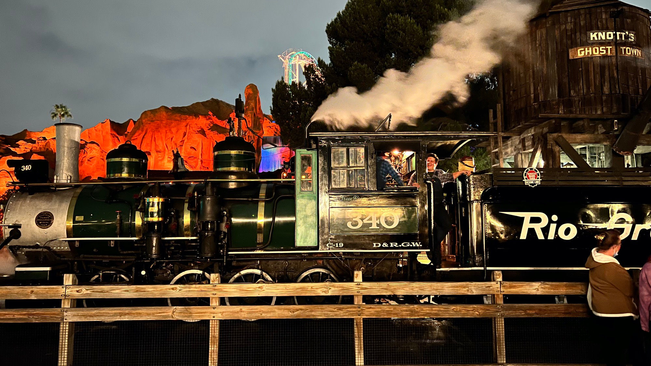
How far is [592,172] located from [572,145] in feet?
27.5

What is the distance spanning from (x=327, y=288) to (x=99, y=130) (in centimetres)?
5063

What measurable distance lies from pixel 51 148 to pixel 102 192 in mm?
48440

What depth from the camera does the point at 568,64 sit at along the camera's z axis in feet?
48.8

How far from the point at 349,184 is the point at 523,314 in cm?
321

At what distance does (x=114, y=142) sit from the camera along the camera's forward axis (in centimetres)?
4934

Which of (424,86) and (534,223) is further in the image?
(424,86)

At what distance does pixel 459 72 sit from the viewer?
1387cm

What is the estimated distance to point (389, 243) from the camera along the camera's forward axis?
7.21 metres

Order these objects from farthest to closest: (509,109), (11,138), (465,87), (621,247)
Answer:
(11,138) → (465,87) → (509,109) → (621,247)

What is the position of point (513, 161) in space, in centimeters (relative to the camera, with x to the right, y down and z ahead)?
(762, -86, 1755)

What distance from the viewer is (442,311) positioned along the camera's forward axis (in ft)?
16.8

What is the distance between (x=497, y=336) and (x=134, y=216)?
6248mm

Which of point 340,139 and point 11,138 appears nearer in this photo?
point 340,139

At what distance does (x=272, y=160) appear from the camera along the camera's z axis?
3869cm

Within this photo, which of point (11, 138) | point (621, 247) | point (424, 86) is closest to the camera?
point (621, 247)

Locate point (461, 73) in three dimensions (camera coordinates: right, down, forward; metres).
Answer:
(4.34, -3.51, 13.88)

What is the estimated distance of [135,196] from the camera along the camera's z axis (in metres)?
7.74

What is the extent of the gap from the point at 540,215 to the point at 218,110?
4926 centimetres

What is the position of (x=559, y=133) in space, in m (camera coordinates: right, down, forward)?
(7.59, -1.61, 14.07)

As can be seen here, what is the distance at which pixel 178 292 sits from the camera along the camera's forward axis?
17.1 feet

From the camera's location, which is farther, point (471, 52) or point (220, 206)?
point (471, 52)

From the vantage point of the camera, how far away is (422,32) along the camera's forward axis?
17312 mm
